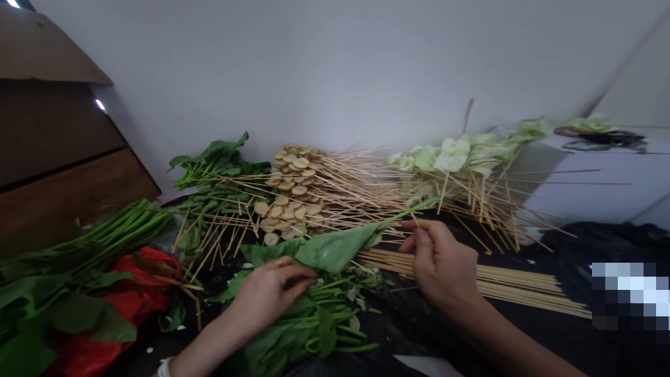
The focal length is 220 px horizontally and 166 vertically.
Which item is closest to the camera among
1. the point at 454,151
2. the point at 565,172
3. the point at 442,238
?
the point at 442,238

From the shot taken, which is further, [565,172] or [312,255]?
[565,172]

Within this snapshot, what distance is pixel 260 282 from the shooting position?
0.24 meters

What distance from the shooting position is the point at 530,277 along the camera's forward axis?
0.38m

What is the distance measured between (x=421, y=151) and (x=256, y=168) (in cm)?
40.4

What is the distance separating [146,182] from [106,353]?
21.26 inches

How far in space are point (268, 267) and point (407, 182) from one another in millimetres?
475

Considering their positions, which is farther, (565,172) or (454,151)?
(454,151)

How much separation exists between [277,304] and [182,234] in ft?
0.95

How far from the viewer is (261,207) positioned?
1.350ft

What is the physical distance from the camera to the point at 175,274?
12.12 inches

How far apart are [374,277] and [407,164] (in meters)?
0.33

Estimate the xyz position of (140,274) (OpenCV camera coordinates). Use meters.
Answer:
(-0.303, 0.178, 0.289)

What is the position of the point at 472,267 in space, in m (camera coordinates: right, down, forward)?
(0.135, 0.104, 0.227)

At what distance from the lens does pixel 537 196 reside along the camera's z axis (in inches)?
17.64

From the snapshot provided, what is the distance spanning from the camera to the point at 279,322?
0.24 m

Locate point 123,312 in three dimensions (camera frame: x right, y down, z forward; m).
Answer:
(-0.286, 0.221, 0.242)

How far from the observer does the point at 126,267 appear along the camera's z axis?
30.0cm

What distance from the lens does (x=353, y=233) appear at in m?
0.24

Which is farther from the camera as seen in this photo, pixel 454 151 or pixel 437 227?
pixel 454 151

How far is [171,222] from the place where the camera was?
0.42m

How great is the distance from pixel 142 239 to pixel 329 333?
0.41m

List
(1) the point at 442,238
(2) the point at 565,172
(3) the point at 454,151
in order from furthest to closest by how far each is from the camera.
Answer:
1. (3) the point at 454,151
2. (2) the point at 565,172
3. (1) the point at 442,238
